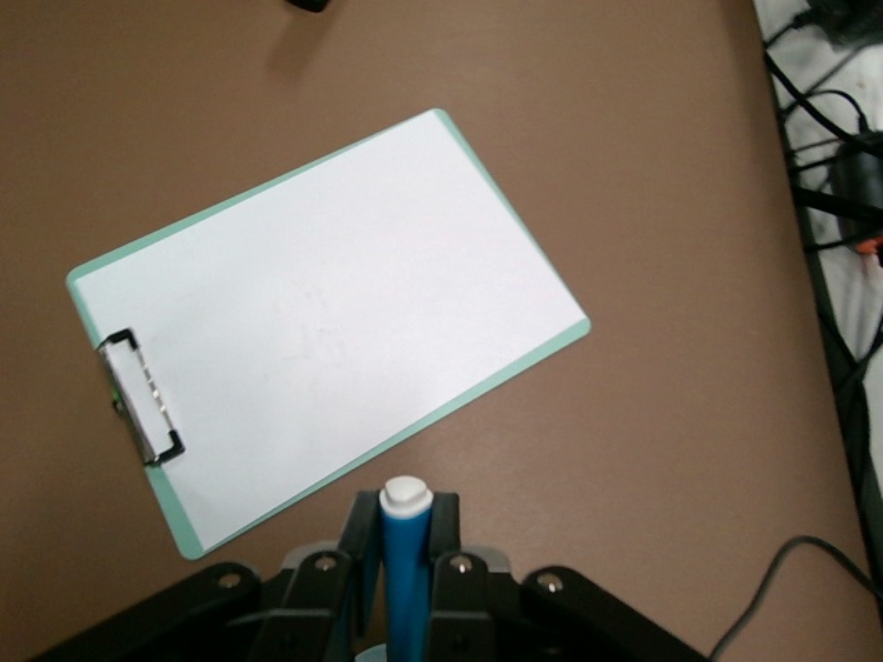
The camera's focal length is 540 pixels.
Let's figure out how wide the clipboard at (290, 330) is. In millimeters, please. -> About 305 mm
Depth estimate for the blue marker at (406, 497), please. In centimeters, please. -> About 15 cm
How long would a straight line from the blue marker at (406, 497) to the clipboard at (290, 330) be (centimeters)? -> About 25 cm
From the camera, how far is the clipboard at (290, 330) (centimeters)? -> About 37 cm
